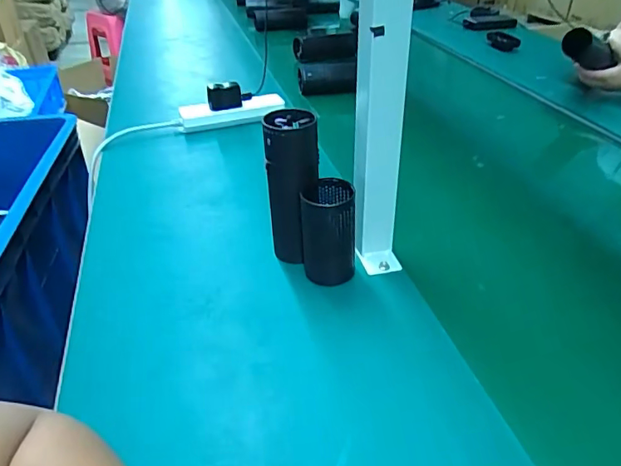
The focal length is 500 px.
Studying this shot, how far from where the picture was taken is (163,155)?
0.80 m

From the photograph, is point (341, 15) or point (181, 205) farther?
point (341, 15)

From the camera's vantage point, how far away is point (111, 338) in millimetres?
483

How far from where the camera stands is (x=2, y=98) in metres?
1.68

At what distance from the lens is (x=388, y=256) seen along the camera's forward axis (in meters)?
0.57

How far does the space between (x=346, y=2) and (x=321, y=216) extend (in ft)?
4.91

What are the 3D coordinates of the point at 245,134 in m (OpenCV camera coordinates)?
(-0.114, -0.173, 0.892)

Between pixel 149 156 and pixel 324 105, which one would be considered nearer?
pixel 149 156

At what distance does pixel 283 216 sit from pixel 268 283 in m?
0.07

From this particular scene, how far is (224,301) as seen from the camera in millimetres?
522

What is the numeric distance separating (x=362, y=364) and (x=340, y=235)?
13.3 centimetres

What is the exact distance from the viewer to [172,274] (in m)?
0.57

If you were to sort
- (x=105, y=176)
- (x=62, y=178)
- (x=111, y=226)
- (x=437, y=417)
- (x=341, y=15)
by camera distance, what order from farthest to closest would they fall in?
(x=341, y=15) → (x=62, y=178) → (x=105, y=176) → (x=111, y=226) → (x=437, y=417)

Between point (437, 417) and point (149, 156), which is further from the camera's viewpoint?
point (149, 156)

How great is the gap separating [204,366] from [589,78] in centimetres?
92.9

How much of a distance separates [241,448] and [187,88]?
2.888ft

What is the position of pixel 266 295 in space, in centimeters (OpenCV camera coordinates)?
(-4.6, 6.6, 52.8)

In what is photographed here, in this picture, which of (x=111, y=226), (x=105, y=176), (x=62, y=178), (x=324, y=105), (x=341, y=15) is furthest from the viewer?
(x=341, y=15)

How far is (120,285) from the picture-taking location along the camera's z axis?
21.58 inches

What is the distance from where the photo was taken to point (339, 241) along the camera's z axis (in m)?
0.51

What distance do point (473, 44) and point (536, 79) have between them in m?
0.30

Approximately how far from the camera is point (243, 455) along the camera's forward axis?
14.96 inches

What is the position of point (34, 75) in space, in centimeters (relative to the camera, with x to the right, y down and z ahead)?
(-92.7, -53.0, 173.5)
